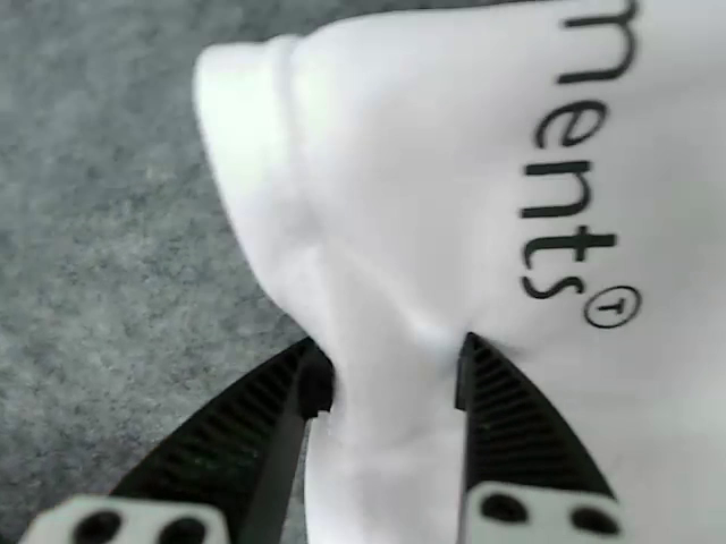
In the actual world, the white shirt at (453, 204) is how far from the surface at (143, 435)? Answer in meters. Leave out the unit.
0.093
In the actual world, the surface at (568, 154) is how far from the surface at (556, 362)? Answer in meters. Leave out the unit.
0.050
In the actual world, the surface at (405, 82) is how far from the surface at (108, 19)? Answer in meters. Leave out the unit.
0.055
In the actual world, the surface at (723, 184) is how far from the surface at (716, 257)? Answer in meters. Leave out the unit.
0.017
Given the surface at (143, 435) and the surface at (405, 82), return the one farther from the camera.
surface at (143, 435)
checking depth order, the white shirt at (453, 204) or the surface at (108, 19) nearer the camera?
surface at (108, 19)
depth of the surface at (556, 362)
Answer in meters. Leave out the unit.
0.125
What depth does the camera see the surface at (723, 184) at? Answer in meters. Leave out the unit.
0.111
